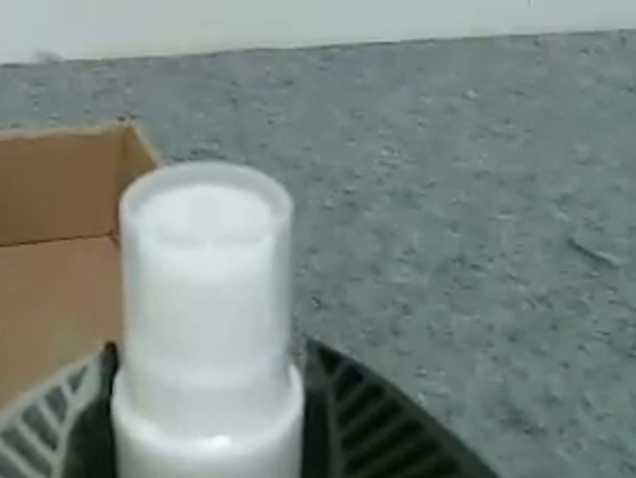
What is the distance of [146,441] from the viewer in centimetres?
11.5

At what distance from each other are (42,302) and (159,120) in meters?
0.170

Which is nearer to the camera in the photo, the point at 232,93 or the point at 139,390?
the point at 139,390

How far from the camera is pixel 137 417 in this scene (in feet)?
0.385

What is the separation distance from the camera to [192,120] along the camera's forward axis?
21.35 inches

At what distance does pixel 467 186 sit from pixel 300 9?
0.645ft

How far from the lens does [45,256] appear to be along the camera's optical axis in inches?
16.56

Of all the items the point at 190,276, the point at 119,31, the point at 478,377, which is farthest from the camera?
the point at 119,31

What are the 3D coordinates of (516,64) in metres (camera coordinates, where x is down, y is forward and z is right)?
(-0.113, 0.652, 0.128)

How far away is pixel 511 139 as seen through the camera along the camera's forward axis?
1.904 feet

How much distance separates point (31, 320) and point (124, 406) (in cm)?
28.6

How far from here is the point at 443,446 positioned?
10.8cm

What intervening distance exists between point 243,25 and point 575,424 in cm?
35.1

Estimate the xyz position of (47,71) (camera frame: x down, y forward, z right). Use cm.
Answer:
(-9.6, 55.9, -15.5)

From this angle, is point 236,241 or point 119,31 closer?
point 236,241

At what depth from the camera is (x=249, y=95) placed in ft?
1.876

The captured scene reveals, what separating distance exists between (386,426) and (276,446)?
15mm

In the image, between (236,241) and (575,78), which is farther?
(575,78)

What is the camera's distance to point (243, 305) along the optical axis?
0.365ft

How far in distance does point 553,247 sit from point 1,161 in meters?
0.270

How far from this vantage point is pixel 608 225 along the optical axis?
0.529 metres

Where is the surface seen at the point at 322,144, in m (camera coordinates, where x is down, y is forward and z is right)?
(-0.052, 0.542, 0.002)

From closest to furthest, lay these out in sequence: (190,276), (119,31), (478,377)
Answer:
(190,276), (478,377), (119,31)
